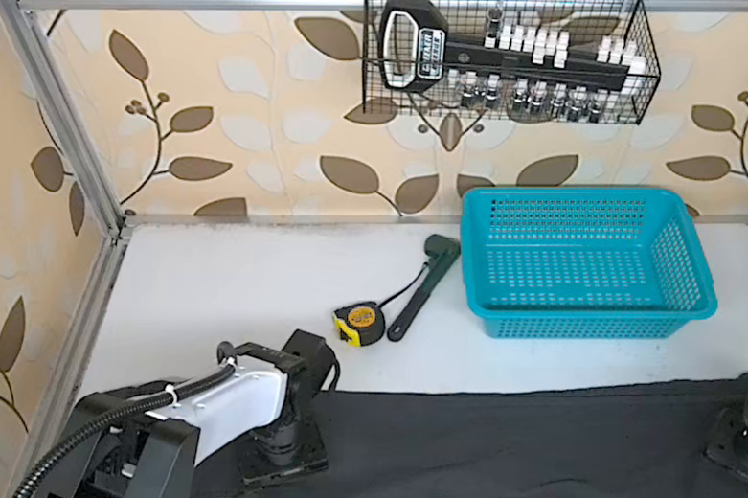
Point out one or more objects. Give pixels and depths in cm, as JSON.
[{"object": "rear black wire basket", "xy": [457, 35], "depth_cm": 85.8}, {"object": "black socket set holder", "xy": [490, 66], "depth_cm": 87.2}, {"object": "dark green handled tool", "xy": [441, 250], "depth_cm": 116.7}, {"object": "yellow black tape measure", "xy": [359, 325], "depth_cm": 105.8}]
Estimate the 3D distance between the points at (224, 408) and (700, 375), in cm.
73.2
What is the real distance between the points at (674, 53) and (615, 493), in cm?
62.5
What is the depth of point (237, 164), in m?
1.184
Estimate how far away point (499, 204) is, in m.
1.145
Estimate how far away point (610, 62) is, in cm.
83.7
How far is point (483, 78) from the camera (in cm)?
88.7
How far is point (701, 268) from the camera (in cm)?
103.8
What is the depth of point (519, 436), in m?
0.940
